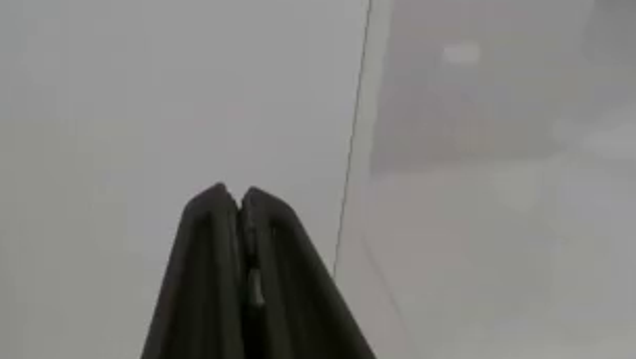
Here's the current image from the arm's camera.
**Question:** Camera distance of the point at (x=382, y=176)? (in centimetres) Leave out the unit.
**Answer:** 122.3

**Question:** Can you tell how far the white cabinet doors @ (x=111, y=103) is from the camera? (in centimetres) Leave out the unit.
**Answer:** 52.4

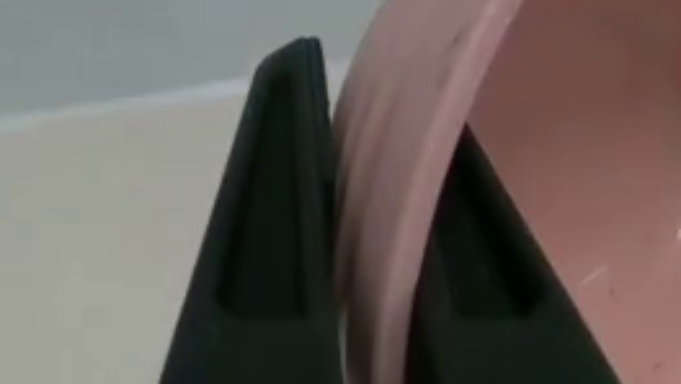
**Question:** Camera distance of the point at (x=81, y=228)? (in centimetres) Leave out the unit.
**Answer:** 61.3

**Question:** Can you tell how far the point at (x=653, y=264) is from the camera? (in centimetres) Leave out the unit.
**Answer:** 17.6

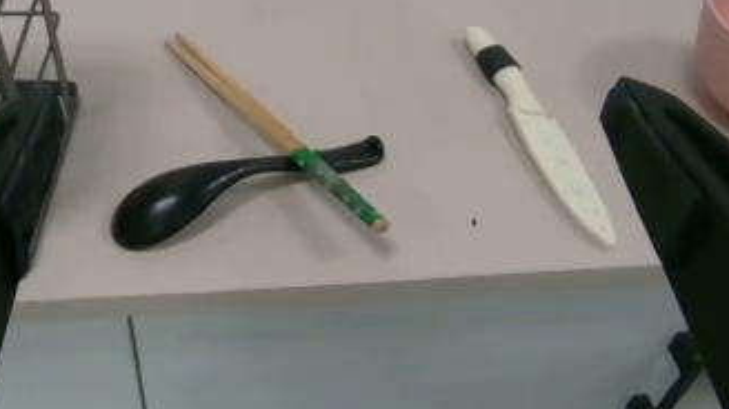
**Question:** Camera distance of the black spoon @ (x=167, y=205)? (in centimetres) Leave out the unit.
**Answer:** 36.9

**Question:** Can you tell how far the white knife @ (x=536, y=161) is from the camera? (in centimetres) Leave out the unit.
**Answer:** 45.2

